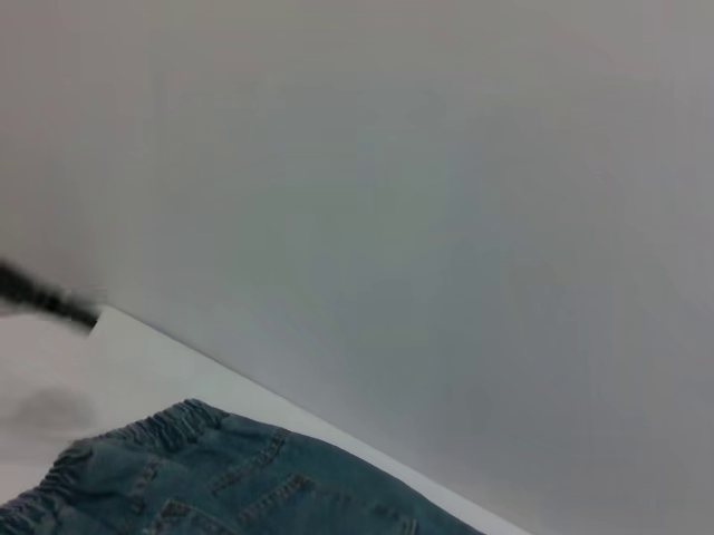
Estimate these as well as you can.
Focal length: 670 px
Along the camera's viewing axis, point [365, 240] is 24 inches out.
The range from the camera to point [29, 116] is 40 inches.
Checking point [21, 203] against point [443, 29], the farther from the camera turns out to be point [21, 203].
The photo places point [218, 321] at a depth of 30 inches.
